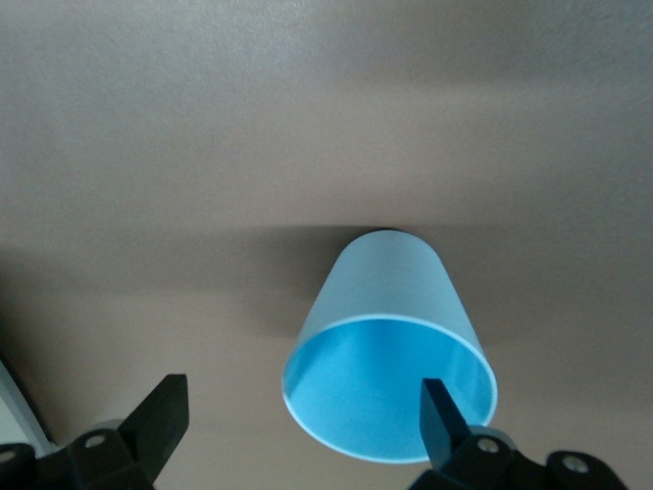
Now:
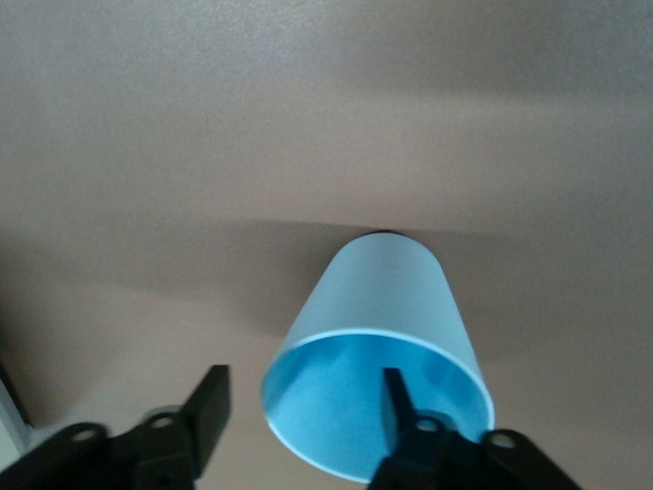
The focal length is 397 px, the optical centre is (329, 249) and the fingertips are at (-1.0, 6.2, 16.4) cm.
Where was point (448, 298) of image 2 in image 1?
[449, 286]
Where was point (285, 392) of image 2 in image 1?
[303, 380]
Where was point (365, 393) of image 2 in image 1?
[379, 379]
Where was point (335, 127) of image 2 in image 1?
[332, 135]
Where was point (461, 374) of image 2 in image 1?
[468, 353]
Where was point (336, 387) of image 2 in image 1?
[352, 371]
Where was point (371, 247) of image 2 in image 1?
[374, 243]
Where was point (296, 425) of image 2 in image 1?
[316, 411]
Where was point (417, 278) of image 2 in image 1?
[419, 268]
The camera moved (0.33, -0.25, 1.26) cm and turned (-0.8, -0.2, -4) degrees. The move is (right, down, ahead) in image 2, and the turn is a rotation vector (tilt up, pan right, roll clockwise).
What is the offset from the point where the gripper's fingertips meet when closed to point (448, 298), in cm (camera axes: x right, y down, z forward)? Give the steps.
Match in image 1: (449, 286)
Lens distortion: small
Without the rotation = (449, 286) rotated by (0.8, 0.2, 4) degrees = (448, 289)
Parallax in y = 289 - 298 = -9 px, too small to triangulate
Depth by eye: about 15.1 cm
Right of the camera = (x - centre x) * depth / focal length = (448 - 329) * 15.1 / 397 = 4.5 cm
Down from the camera = (y - centre y) * depth / focal length = (298 - 249) * 15.1 / 397 = 1.9 cm
Offset = (right, down, depth) - fingertips = (4.5, 1.9, 15.1) - (-1.0, 6.2, 16.4) = (5.5, -4.3, -1.3) cm
Is that point where the fingertips would close? no
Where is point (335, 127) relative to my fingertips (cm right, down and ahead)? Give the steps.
Match in image 1: (332, 135)
Lens distortion: small
Without the rotation = (332, 135) rotated by (0.8, 0.2, 4) degrees = (342, 130)
Parallax in x = 342 - 335 = 7 px, too small to triangulate
Depth by eye: about 16.7 cm
Right of the camera = (x - centre x) * depth / focal length = (335 - 329) * 16.7 / 397 = 0.3 cm
Down from the camera = (y - centre y) * depth / focal length = (127 - 249) * 16.7 / 397 = -5.1 cm
Offset = (right, down, depth) - fingertips = (0.3, -5.1, 16.7) - (-1.0, 6.2, 16.4) = (1.3, -11.3, 0.3) cm
Is that point where the fingertips would close? no
